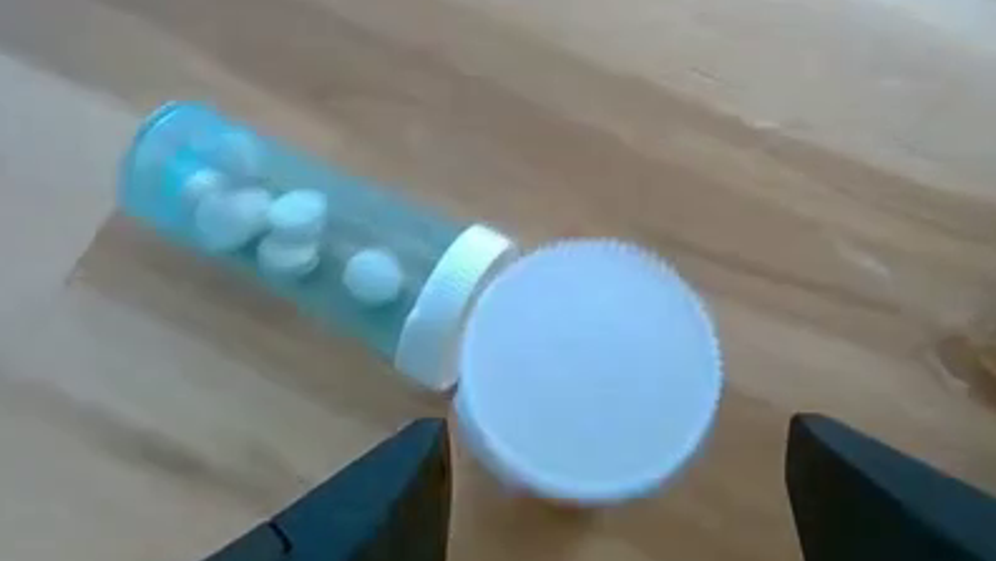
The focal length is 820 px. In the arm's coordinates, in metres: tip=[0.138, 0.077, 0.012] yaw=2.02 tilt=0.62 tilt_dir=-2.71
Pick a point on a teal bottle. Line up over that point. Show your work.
Teal bottle: at (282, 237)
Spot straight below the gripper: (633, 447)
Error right in the picture ≈ -0.057 m
Error up in the picture ≈ 0.038 m
Picture right, in the arm's axes = (cos(yaw), sin(yaw)) = (cos(2.02), sin(2.02)) = (-0.434, 0.901)
Picture up, in the arm's axes = (-sin(yaw), cos(yaw)) = (-0.901, -0.434)
Move = error right * picture right + error up * picture up = -0.057 * (-0.434, 0.901) + 0.038 * (-0.901, -0.434) = (-0.009, -0.068) m
New position = tip + move = (0.138, 0.077) + (-0.009, -0.068) = (0.129, 0.009) m
Length of the move = sqrt((-0.009)^2 + (-0.068)^2) = 0.069 m
Already lined up (within 0.02 m)? 0.069 >= 0.02, so no
